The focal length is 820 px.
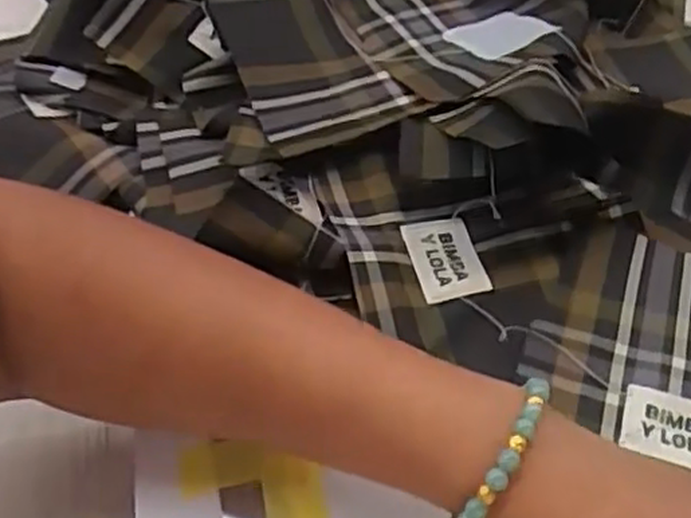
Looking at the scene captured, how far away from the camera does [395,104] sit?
46.0 centimetres

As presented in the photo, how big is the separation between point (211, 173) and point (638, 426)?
9.87 inches

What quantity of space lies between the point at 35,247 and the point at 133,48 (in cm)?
23.9

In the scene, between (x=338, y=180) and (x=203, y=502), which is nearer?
(x=203, y=502)

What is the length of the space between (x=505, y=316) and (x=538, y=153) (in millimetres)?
88

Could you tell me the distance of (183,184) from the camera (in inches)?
17.79

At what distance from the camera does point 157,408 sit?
1.044ft

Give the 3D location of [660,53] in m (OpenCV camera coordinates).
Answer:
(0.210, -0.138, 0.525)

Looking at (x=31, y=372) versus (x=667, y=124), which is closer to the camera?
(x=31, y=372)

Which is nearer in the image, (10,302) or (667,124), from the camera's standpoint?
(10,302)

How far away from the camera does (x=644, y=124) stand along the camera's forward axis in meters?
0.433

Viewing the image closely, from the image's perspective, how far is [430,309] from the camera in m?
0.392

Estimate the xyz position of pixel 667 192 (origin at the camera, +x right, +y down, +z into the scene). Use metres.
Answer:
(0.179, -0.037, 0.438)

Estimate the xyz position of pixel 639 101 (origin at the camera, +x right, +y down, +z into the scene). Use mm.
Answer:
(160, -86, 432)

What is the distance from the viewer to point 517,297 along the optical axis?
1.309ft

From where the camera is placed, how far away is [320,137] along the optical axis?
0.446 metres

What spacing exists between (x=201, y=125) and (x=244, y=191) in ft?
0.238

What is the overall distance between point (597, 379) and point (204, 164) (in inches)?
9.19

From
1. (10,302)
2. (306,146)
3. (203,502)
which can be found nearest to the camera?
(10,302)

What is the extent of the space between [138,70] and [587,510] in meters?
0.380

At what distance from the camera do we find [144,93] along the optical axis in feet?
1.694

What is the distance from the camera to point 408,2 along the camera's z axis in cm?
52.8

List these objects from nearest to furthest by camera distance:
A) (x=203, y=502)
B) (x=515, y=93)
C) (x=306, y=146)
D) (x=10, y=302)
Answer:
(x=10, y=302) → (x=203, y=502) → (x=515, y=93) → (x=306, y=146)
